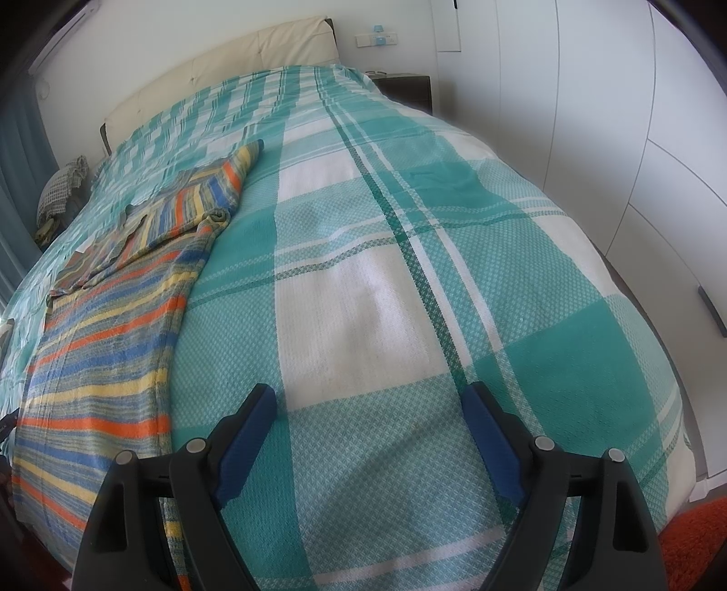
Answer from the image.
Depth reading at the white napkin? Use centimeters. I'd need a view that shows the white napkin, and this one doesn't.
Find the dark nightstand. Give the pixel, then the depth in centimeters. (x=404, y=86), 115.5 cm
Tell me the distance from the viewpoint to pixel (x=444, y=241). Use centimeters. It's about 14.8 cm away.
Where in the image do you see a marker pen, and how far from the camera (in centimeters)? I can't find the marker pen in this picture.
